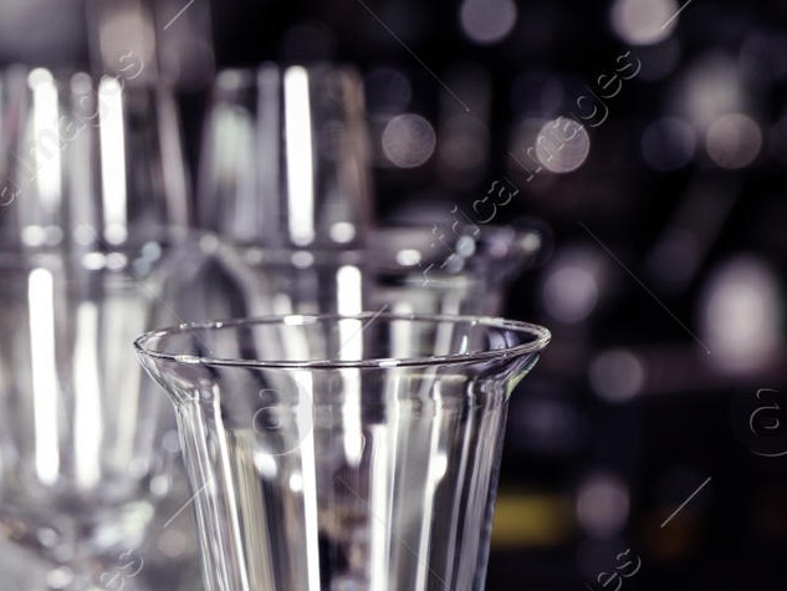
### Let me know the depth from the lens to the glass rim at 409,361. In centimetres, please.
The photo places the glass rim at 409,361 at a depth of 65.3 centimeters.

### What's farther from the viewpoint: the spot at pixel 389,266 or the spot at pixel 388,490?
Between the spot at pixel 389,266 and the spot at pixel 388,490, the object deeper in the scene is the spot at pixel 389,266.

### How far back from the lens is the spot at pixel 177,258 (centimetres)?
The range from the camera to the spot at pixel 177,258 is 84.0 centimeters.

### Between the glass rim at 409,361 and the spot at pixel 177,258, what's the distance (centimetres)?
Going straight from the glass rim at 409,361 to the spot at pixel 177,258 covers 19.5 centimeters.

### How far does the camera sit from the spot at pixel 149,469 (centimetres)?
The distance from the camera to the spot at pixel 149,469 is 85.8 centimeters.

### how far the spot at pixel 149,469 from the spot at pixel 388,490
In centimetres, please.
The distance of the spot at pixel 149,469 from the spot at pixel 388,490 is about 19.6 centimeters.

